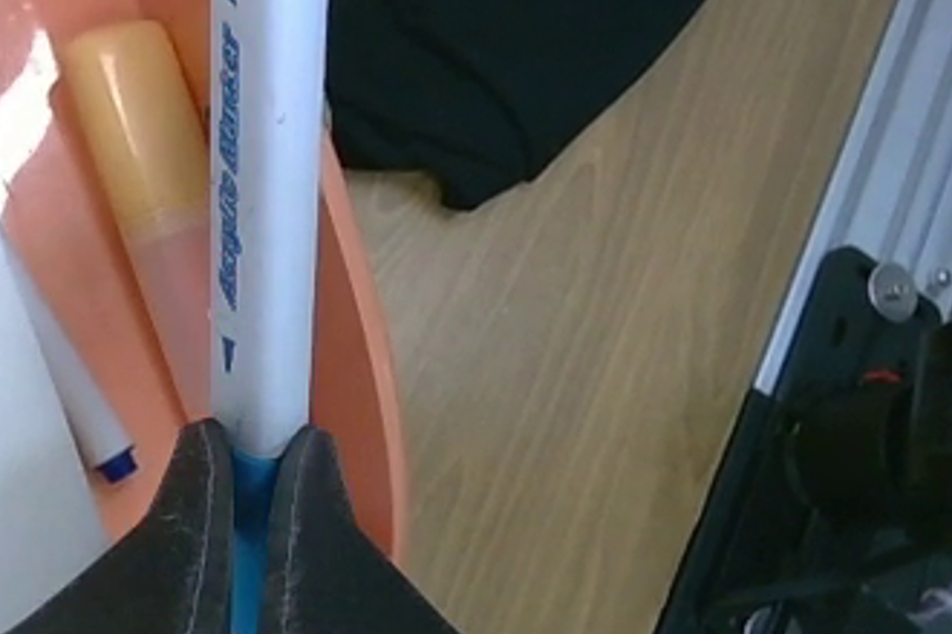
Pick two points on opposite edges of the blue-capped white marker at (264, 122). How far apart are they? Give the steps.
Physical span ~ 1.2 cm
Endpoints: (212, 122), (321, 122)
Apparent span = 321 - 212 = 109 px
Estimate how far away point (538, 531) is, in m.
0.47
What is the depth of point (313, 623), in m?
0.08
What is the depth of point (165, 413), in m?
0.23
